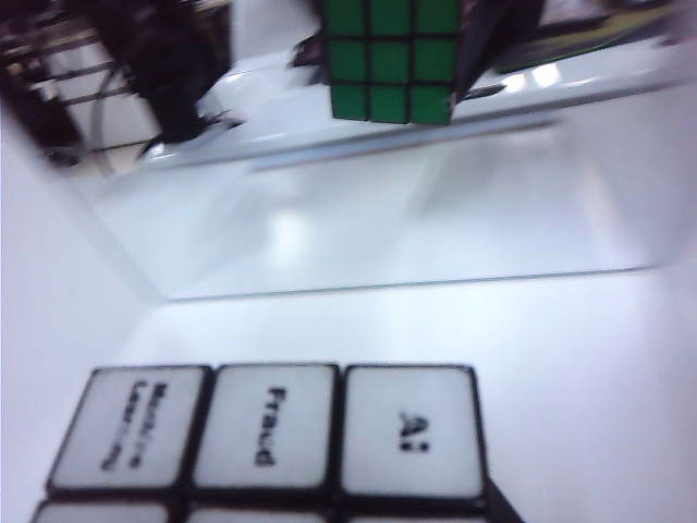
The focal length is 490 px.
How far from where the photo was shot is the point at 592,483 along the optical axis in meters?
0.133

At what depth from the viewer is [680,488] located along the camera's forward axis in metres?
0.127

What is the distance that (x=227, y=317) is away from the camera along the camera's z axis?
204 mm

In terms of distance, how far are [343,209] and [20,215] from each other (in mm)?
210

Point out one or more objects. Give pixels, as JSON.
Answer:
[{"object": "mirror", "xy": [437, 218]}]

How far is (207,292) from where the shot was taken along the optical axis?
0.213m

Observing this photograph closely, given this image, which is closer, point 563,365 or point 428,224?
point 563,365

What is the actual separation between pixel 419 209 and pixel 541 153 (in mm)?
58

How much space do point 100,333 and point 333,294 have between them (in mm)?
107

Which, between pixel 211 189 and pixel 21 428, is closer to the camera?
pixel 21 428

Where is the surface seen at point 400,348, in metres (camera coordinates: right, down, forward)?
(0.016, 0.031, 0.174)

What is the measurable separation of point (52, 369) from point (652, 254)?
0.240 metres

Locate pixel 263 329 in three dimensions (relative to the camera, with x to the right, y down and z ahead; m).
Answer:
(-0.036, 0.027, 0.195)

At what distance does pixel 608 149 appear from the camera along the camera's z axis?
0.669 feet

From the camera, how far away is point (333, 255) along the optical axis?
8.12 inches

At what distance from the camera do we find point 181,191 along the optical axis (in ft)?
0.884

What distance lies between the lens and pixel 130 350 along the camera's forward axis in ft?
0.681

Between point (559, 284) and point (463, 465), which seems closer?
point (463, 465)
